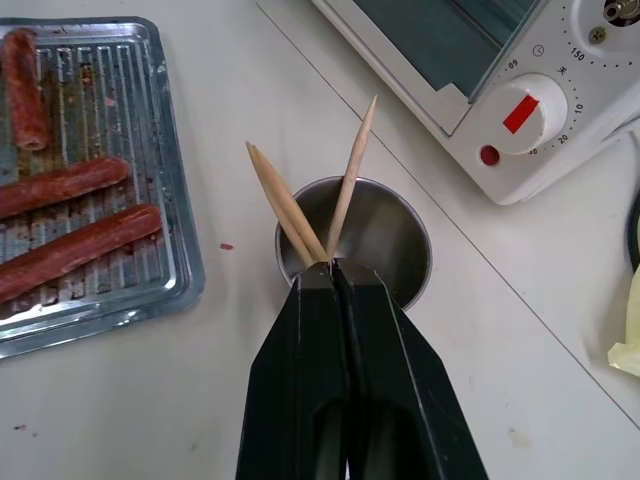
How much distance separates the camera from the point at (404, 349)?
Maybe 6.4 cm.
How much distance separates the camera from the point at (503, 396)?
Maybe 21.9 cm.
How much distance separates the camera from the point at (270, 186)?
Maybe 13.4 cm.
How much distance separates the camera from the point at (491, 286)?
Maybe 25.3 cm.
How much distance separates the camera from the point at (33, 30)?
Maybe 27.6 cm.
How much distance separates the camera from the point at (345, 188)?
Maybe 14.7 cm.
